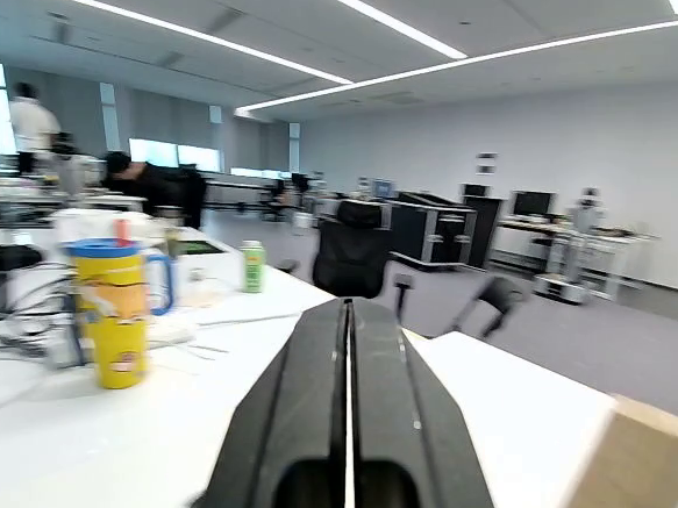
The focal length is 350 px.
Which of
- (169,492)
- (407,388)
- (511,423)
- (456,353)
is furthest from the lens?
(456,353)

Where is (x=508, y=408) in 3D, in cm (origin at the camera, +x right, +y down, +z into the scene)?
(26.0, 23.7, 52.0)

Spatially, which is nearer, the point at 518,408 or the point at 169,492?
the point at 169,492

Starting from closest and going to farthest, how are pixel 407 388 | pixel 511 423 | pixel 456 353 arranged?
pixel 407 388 < pixel 511 423 < pixel 456 353

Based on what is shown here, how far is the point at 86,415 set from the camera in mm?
437

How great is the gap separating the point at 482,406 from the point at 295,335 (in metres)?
0.55

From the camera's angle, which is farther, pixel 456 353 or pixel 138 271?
pixel 456 353

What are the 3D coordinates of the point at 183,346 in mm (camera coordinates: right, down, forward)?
(-285, 171, 637)

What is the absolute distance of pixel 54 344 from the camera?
567mm

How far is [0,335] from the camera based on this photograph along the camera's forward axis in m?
0.61

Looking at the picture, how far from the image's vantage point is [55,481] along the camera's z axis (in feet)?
1.10

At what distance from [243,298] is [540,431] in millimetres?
693

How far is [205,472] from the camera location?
1.181ft

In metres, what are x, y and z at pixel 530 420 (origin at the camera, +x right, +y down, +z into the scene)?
(0.282, 0.244, 0.497)

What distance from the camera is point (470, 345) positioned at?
736 millimetres

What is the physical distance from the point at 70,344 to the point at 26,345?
118 mm

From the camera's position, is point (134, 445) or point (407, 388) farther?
point (134, 445)

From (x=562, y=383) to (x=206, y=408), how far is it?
0.60m

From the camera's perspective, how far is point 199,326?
726 mm

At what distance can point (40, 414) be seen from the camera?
0.43 metres

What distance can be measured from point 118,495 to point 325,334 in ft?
1.29

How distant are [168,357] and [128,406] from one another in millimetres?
135

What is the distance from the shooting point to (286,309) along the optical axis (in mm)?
851
